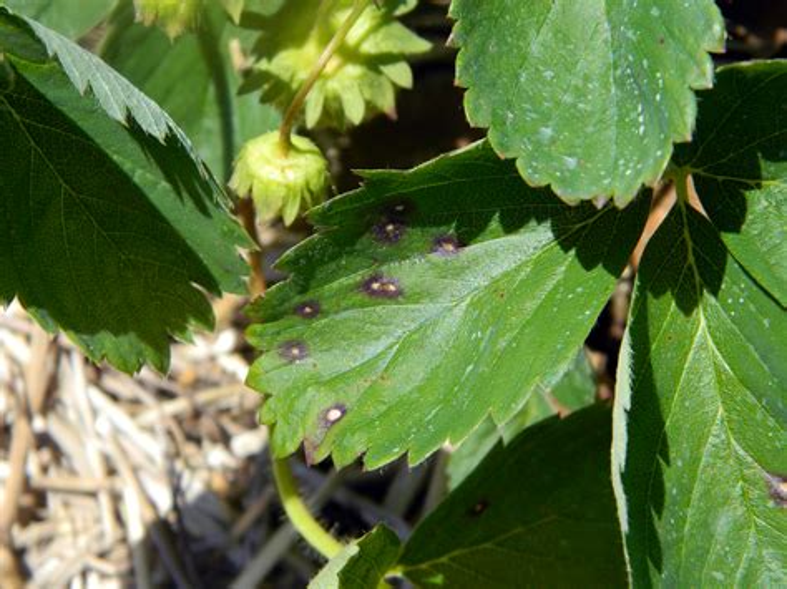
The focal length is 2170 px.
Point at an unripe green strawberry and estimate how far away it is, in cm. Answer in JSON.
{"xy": [281, 176], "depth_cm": 36.5}
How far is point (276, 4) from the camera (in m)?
0.393
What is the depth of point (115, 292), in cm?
36.3
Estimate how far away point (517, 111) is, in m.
0.325
